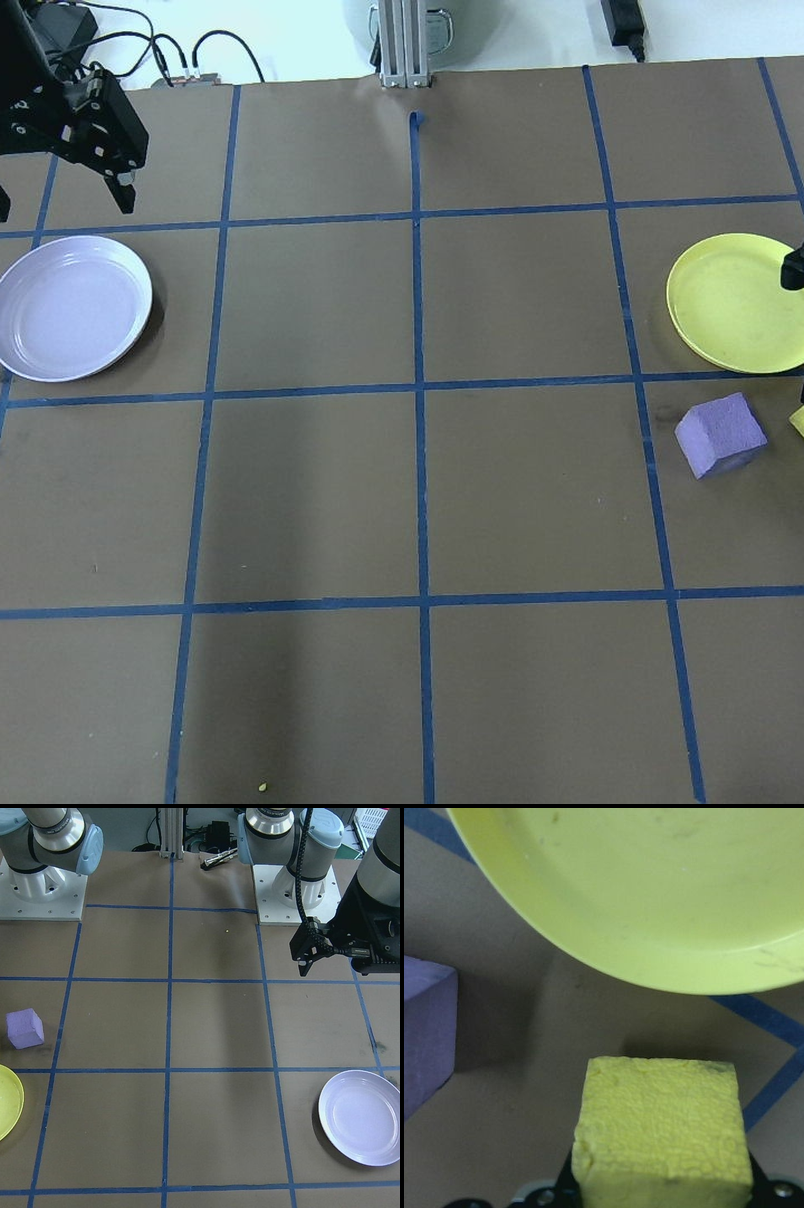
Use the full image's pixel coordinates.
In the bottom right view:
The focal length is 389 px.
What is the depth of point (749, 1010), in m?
0.166
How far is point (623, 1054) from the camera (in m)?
0.181
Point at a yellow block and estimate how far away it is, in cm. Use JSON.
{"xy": [662, 1128], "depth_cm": 13.9}
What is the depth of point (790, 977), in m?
0.139
